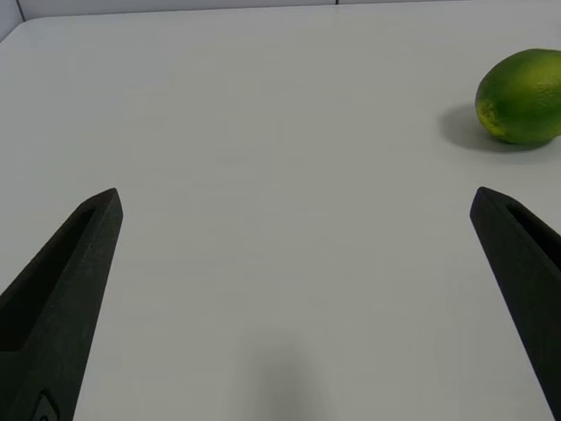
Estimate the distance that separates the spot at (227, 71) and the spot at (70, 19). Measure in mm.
about 274 millimeters
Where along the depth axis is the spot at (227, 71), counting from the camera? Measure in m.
about 0.456 meters
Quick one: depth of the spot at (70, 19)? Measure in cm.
about 58.8 centimeters
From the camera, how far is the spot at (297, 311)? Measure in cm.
about 23.9 centimeters
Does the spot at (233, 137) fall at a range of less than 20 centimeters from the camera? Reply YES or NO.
NO
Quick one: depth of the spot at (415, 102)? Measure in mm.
about 403 millimeters
